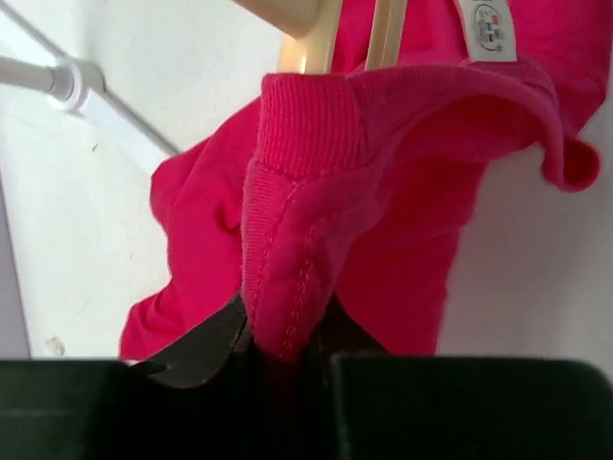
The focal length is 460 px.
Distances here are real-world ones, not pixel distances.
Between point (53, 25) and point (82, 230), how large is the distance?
0.229 meters

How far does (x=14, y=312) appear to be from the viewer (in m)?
0.587

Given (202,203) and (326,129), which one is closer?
(326,129)

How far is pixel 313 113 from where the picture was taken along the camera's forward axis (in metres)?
0.083

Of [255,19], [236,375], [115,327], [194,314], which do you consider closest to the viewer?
[236,375]

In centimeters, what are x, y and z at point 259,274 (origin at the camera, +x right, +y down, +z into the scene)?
(-0.9, 0.9, 8.8)

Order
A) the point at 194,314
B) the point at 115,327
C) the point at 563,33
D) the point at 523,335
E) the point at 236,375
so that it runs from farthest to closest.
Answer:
the point at 115,327, the point at 194,314, the point at 523,335, the point at 563,33, the point at 236,375

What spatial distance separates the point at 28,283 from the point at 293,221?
2.030 feet

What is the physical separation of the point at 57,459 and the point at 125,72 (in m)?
0.505

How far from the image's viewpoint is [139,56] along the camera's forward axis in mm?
463

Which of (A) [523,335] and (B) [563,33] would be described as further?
(A) [523,335]

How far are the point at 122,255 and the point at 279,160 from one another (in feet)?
1.552

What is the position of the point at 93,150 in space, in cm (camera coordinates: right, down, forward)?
(-23.5, -8.8, 50.6)

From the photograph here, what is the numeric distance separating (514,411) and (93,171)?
0.546 meters

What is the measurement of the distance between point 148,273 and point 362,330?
44.5 centimetres

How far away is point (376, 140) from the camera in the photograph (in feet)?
0.292

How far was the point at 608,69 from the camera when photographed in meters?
0.304

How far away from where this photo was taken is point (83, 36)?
48.9 centimetres

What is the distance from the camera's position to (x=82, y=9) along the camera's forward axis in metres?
0.484

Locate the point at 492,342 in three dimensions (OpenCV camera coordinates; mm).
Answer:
(149, 90, 364)

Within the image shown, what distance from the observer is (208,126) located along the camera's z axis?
1.448 feet

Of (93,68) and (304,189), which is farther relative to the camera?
(93,68)

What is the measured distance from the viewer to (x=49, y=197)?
54.6 centimetres
